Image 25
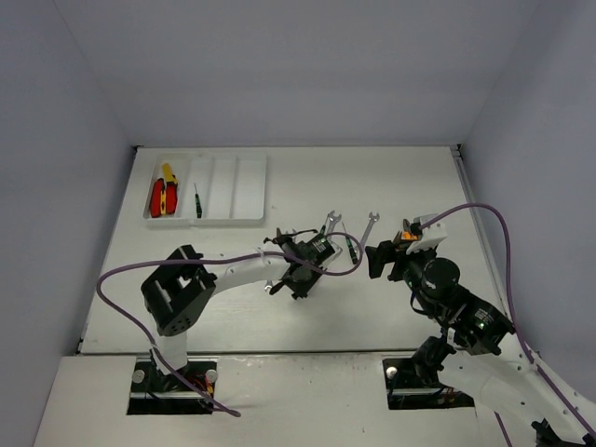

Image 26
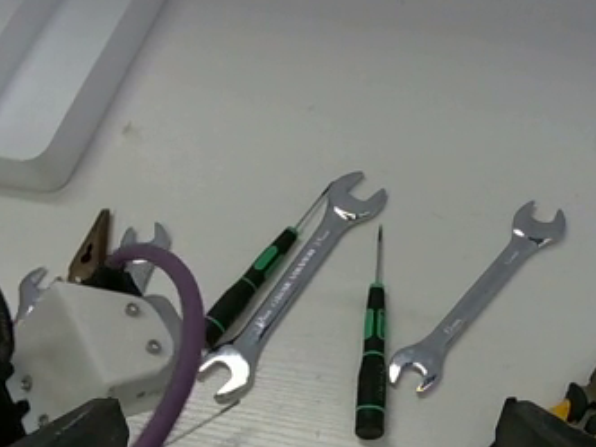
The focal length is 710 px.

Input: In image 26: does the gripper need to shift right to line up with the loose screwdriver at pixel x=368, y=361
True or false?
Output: True
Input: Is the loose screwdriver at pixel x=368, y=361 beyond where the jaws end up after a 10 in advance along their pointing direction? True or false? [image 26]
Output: False
